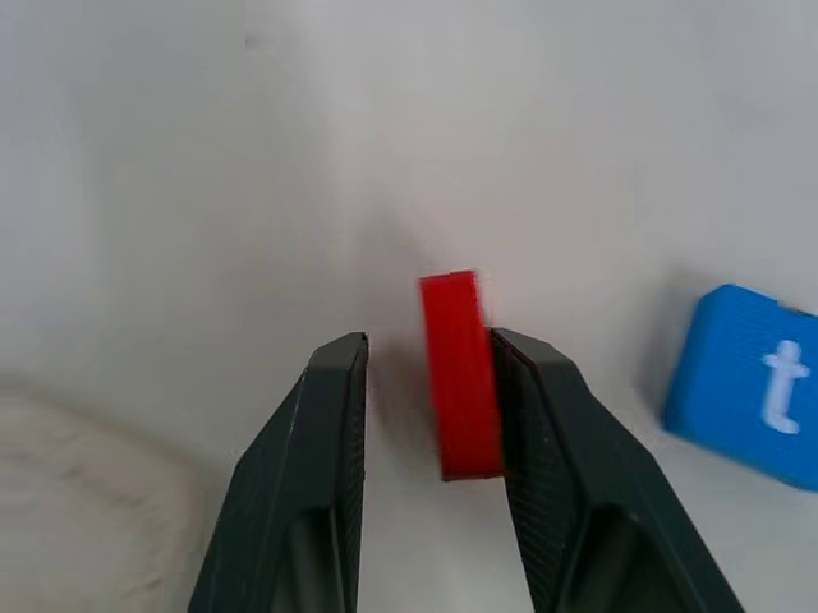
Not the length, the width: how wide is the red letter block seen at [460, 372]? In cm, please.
1.1 cm

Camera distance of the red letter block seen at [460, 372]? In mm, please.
85 mm

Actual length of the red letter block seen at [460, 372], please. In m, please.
0.035 m

